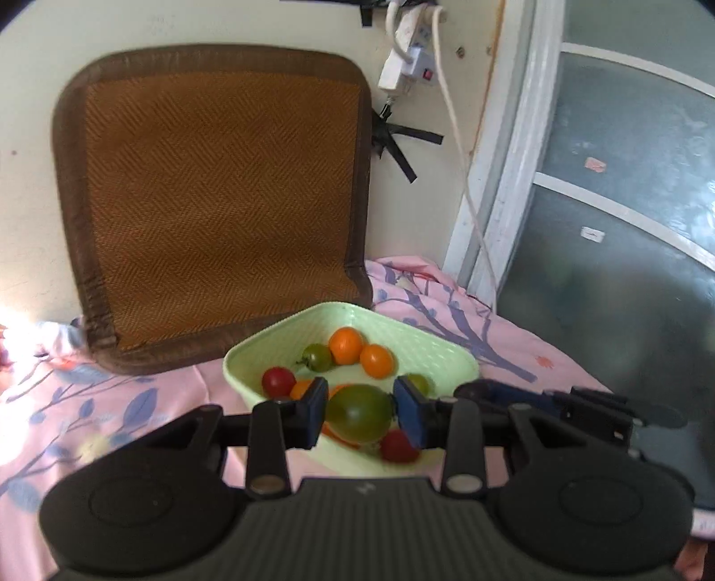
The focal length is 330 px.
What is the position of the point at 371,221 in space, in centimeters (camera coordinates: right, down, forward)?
(0.9, -13.3, 50.5)

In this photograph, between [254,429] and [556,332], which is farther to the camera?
[556,332]

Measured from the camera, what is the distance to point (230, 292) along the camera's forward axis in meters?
0.381

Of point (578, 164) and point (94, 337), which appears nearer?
point (94, 337)

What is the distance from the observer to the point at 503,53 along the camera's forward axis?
0.467m

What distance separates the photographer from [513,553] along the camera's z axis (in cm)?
3.9

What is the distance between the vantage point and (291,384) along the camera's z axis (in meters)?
0.262

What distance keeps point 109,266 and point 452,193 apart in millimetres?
575

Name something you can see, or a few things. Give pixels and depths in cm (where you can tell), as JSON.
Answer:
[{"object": "pink floral bedsheet", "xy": [112, 402], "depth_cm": 21.8}, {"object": "white-framed frosted glass door", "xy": [626, 224]}, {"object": "large green tomato", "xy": [359, 414]}, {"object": "red tomato", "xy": [278, 381], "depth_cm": 25.8}, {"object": "brown woven mat", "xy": [224, 201], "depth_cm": 32.8}, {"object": "small green tomato", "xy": [318, 356], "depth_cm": 30.6}]

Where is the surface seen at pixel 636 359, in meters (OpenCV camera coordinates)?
(0.465, 0.090, 0.426)

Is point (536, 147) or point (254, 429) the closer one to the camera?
point (254, 429)

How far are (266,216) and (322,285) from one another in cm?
13.0

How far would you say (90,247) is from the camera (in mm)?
254

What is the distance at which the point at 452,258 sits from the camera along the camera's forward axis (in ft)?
2.183

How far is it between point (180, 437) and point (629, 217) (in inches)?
23.42

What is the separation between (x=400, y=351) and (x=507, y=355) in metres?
0.176

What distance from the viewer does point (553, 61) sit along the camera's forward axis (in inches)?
16.06

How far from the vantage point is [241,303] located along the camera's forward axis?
38.4cm
